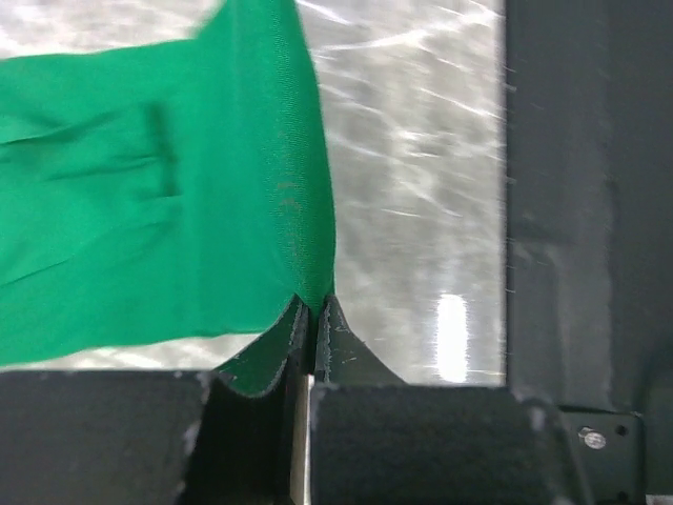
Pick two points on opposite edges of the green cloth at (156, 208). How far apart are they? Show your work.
Actual size ≈ 21.2 cm
Edges: (135, 47), (174, 337)
Size in pixels = √((174 - 135)² + (337 - 47)²) = 293 px
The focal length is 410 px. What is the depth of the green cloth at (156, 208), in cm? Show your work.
Depth = focal length · actual size / size in pixels = 410 · 21.2 / 293 = 29.7 cm
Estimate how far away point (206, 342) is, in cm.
28.5
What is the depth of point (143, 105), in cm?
29.2
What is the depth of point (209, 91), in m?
0.287
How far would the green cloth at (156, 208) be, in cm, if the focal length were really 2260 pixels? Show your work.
Depth = focal length · actual size / size in pixels = 2260 · 21.2 / 293 = 163.5 cm
